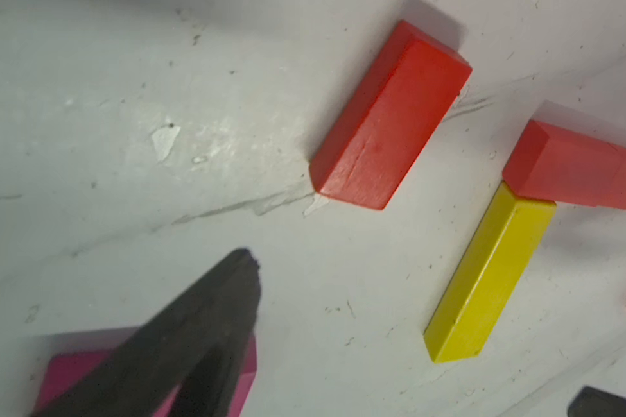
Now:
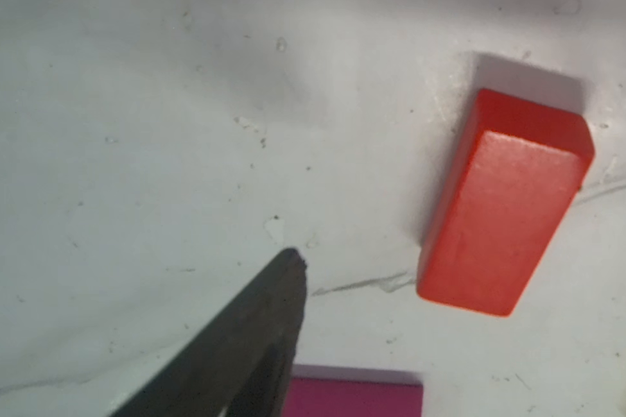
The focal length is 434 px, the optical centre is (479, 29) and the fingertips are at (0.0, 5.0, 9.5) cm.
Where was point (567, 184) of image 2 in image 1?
[446, 100]
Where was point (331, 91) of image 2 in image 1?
[285, 0]
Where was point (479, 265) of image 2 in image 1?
[375, 162]
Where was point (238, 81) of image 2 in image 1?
out of view
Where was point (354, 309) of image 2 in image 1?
[218, 234]
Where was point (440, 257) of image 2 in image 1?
[344, 158]
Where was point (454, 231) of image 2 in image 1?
[362, 134]
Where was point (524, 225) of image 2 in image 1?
[416, 126]
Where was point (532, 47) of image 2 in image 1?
out of view
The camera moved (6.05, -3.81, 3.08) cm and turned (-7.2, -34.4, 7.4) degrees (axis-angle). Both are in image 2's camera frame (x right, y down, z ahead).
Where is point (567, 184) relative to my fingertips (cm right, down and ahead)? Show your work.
In image 1: (446, 100)
Lens distortion: small
Without the rotation = (446, 100) rotated by (7.2, 34.4, -7.4) degrees = (736, 35)
Disparity in x = 736 - 567 = 169 px
Pixels from centre = 736 - 479 = 257 px
Depth = (focal length × move right - pixels from centre × move ahead) / disparity = (434 × 6.05 - 257 × 3.08) / 169 = (2625.7 - 791.56) / 169 = 1834.14 / 169 = 10.9 cm
Right of the camera ≈ 2.2 cm
Down from the camera ≈ 3.7 cm
From the fingertips = (right, down, depth) - fingertips = (2.2, 3.7, 10.9) - (0.0, 5.0, 9.5) = (2.2, -1.3, 1.4) cm
Between the fingers? no
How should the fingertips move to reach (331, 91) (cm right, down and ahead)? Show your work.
In image 1: (285, 0)
Lens distortion: small
Without the rotation = (285, 0) rotated by (7.2, 34.4, -7.4) degrees = (551, -45)
Disparity in x = 551 - 331 = 220 px
Pixels from centre = 551 - 479 = 72 px
Depth = (focal length × move right - pixels from centre × move ahead) / disparity = (434 × 6.05 - 72 × 3.08) / 220 = (2625.7 - 221.76) / 220 = 2403.94 / 220 = 10.9 cm
Right of the camera = (x - centre x) × depth / focal length = (331 - 479) × 10.9 / 434 = -3.7 cm
Down from the camera = (y - centre y) × depth / focal length = (91 - 29) × 10.9 / 434 = 1.6 cm
From the fingertips = (right, down, depth) - fingertips = (-3.7, 1.6, 10.9) - (0.0, 5.0, 9.5) = (-3.7, -3.4, 1.4) cm
Between the fingers? no
